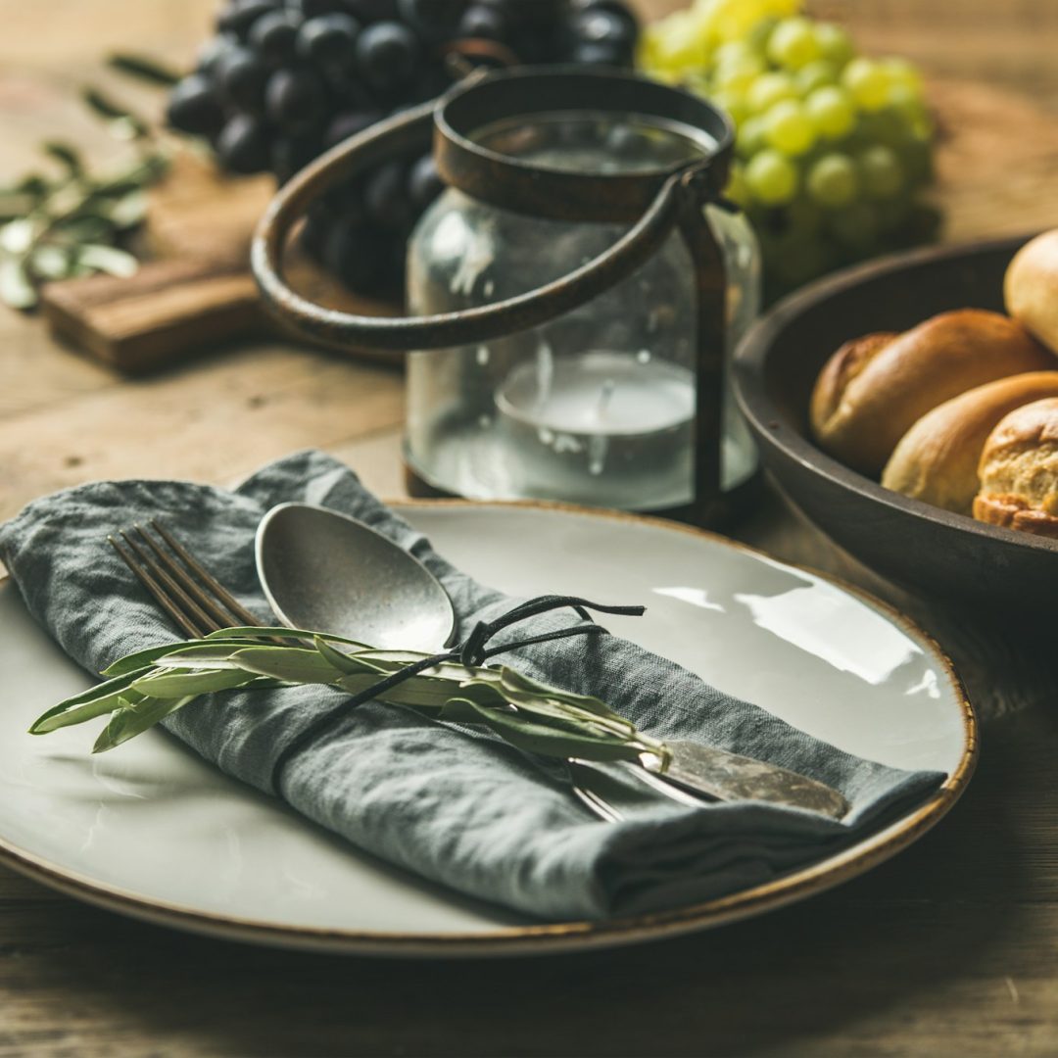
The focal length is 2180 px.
the fork at (225, 611)–the olive leaf sprig at (353, 675) distance: 5.5 cm
the fork at (225, 611) depth estimate: 56.5 cm
3D dist the black twine at (464, 658) to the point at (291, 53): 39.1 cm
the black twine at (464, 658) depth value: 52.8 cm
true distance the point at (953, 385) to the point at (728, 733): 15.5 cm
nearer the camera, the point at (291, 53) or the point at (808, 644): the point at (808, 644)
camera range to the olive leaf sprig at (353, 675): 52.6 cm
